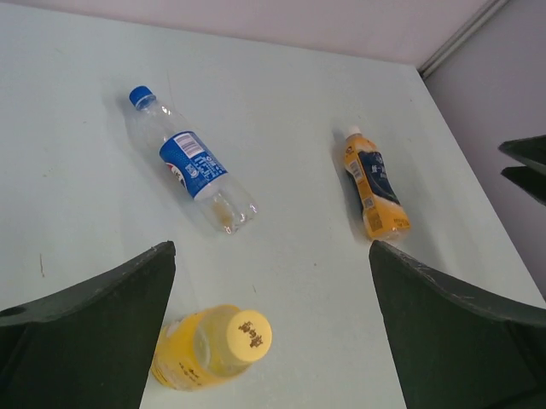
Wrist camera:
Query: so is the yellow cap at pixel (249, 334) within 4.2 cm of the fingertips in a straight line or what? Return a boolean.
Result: False
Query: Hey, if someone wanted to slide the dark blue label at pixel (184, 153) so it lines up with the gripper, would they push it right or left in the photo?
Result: Right
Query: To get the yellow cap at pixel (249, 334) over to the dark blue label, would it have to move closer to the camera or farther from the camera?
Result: Farther
